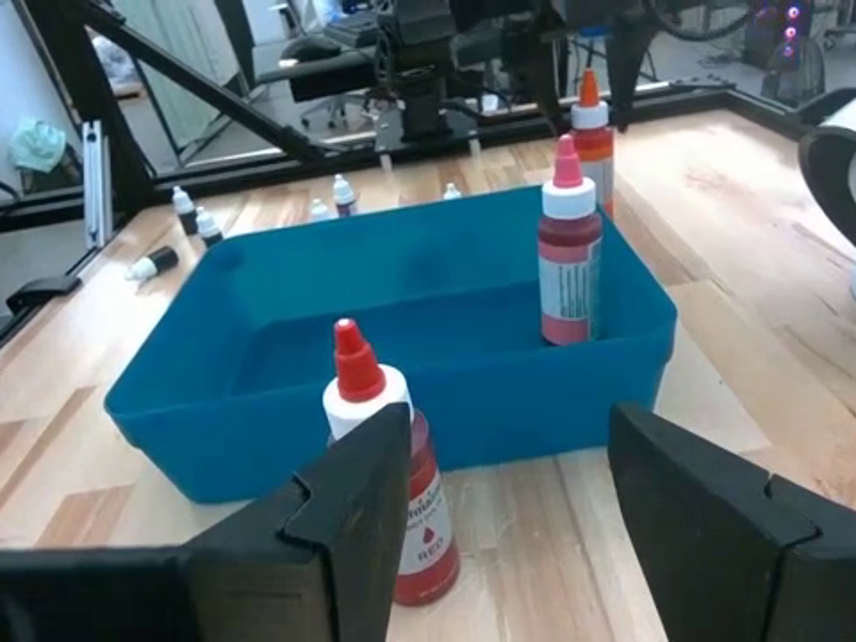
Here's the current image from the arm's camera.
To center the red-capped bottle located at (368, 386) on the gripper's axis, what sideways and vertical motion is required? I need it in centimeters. Go 3.5 centimetres left and 2.2 centimetres down.
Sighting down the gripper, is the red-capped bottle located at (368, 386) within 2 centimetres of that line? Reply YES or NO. NO
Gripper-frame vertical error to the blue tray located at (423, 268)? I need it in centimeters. Shift 5.2 centimetres down.
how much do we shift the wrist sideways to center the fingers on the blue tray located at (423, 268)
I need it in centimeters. Around 3.1 centimetres left.
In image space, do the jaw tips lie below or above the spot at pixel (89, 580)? The jaw tips appear above the spot at pixel (89, 580) in the photo.
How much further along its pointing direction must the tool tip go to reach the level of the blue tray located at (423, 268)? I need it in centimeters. The blue tray located at (423, 268): 30.3 centimetres.
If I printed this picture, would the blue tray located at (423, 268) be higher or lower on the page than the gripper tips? In the picture, the blue tray located at (423, 268) appears higher than the gripper tips.
